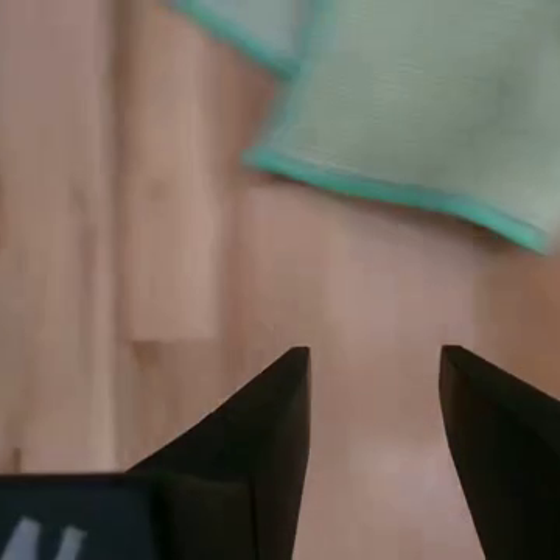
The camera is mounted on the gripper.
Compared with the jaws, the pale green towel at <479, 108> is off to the right.
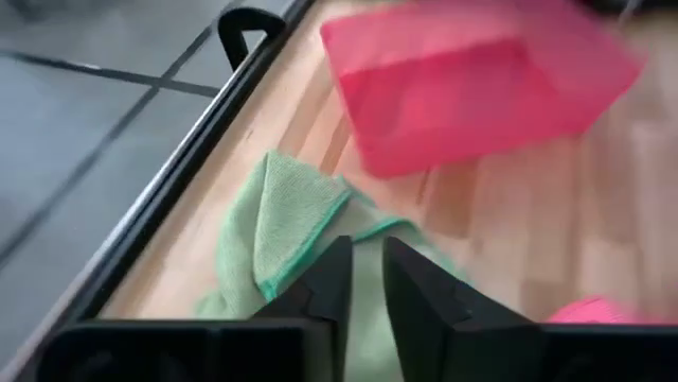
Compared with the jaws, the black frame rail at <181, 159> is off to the left.
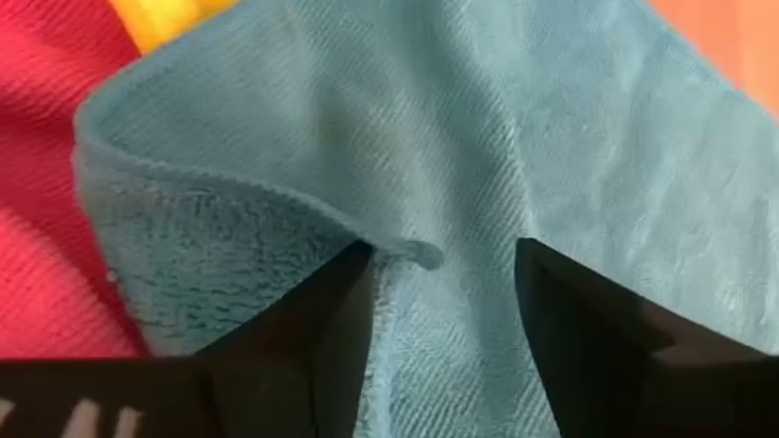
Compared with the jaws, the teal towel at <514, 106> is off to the right.
